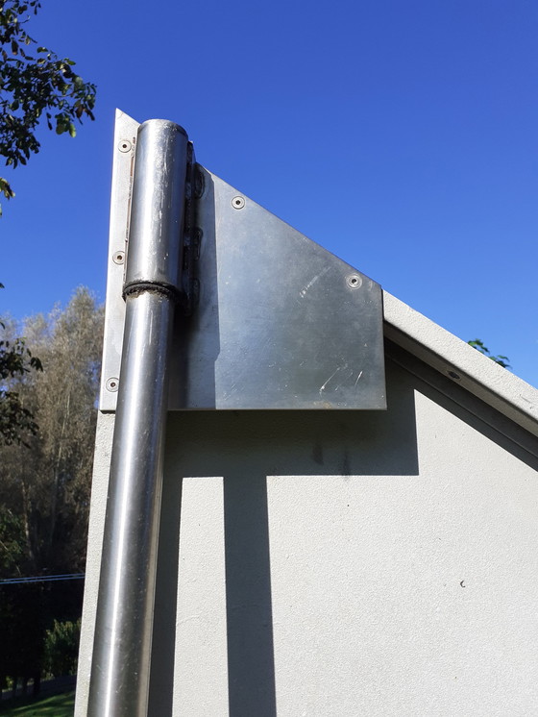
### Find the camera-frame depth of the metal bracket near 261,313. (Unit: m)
1.109 m

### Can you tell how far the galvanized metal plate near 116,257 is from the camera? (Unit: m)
1.124 m

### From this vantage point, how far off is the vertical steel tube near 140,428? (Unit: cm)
98.3 cm

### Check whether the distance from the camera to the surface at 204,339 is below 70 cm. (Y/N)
N

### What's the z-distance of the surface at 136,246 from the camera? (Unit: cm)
104.7 cm

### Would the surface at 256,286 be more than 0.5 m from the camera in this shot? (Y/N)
Y

